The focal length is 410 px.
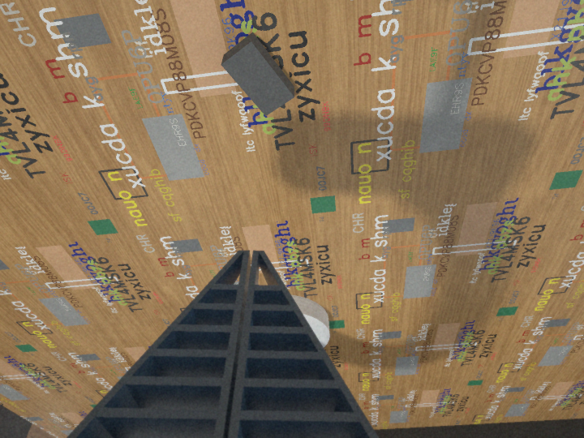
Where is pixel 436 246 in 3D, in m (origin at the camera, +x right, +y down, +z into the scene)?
(0.111, 0.021, 0.312)

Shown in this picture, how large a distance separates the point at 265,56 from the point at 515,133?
0.154 m

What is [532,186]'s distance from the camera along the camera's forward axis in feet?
0.888

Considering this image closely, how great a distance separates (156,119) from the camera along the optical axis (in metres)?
0.232

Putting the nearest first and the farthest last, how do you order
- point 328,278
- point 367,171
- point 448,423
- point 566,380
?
point 367,171 < point 328,278 < point 566,380 < point 448,423

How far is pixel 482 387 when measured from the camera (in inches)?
19.68

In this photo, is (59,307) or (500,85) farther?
(59,307)

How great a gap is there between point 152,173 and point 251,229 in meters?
0.079

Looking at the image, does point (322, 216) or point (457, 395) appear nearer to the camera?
point (322, 216)

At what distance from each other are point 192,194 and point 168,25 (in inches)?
4.27

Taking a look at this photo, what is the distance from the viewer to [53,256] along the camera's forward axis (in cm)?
31.6

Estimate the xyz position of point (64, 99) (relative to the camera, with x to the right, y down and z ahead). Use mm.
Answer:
(-124, -65, 223)

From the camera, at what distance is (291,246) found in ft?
1.021

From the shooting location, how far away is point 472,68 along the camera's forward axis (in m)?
0.212

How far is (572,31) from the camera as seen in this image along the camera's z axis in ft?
0.655

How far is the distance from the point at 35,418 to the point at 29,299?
1.027ft

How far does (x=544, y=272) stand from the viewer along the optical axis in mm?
337

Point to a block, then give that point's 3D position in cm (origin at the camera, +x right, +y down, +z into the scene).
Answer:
[258, 75], at (-1.7, -7.1, 20.2)
